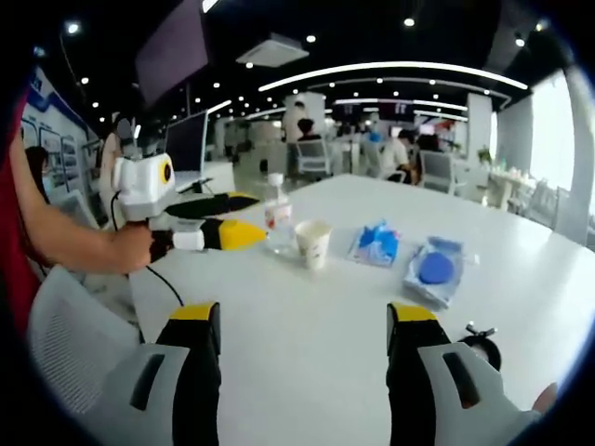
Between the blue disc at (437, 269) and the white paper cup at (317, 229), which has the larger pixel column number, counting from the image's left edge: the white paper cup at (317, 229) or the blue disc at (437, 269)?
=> the blue disc
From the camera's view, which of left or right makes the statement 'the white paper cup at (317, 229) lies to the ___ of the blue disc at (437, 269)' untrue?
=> right
